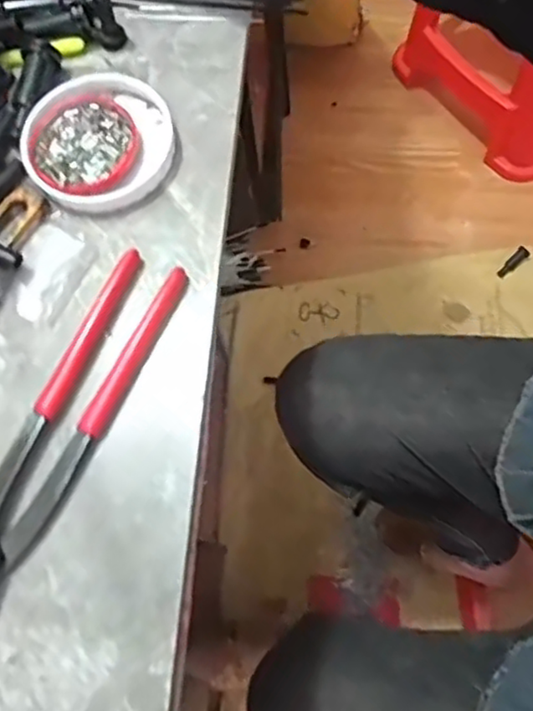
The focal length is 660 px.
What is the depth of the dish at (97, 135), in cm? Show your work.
Edge pixels: (18, 145), (177, 145)
Actual span ≈ 9.7 cm
Span in pixels = 177 − 18 = 159 px
Depth = focal length × actual span ÷ span in pixels = 660 × 9.7 ÷ 159 = 40.3 cm
